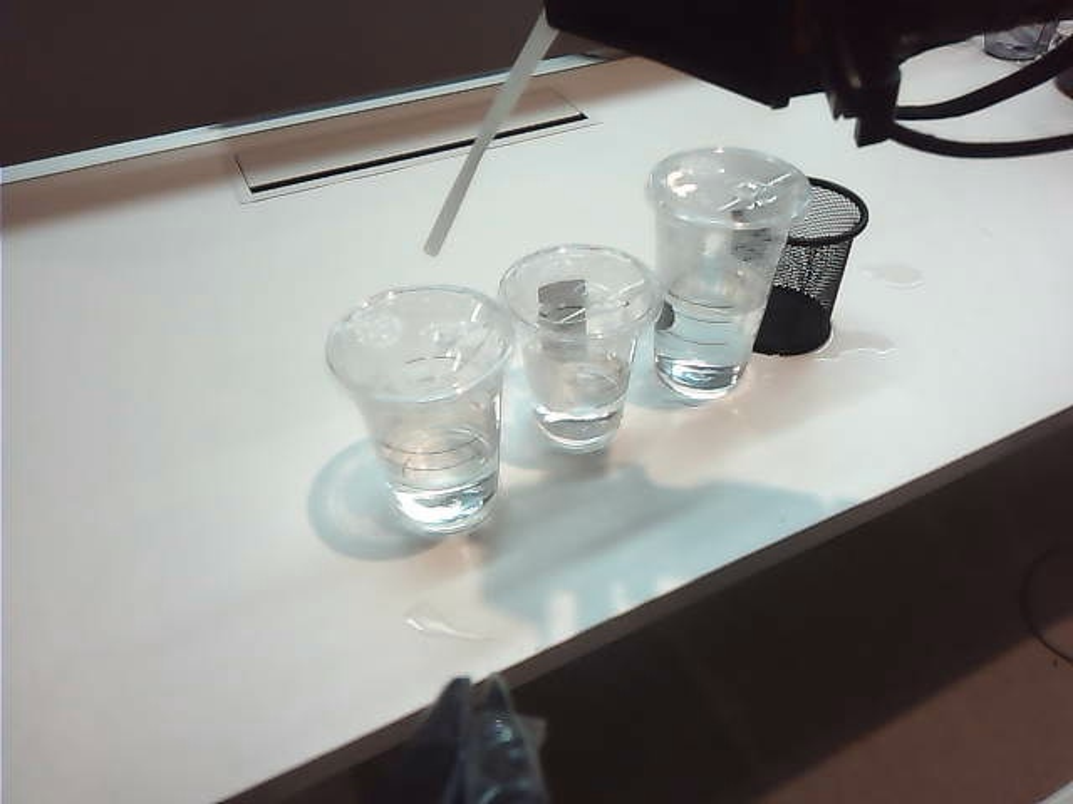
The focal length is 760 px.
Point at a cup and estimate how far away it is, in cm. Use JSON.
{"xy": [419, 355], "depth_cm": 38.2}
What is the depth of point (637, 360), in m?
0.560
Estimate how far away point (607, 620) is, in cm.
40.9
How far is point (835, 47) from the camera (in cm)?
22.2
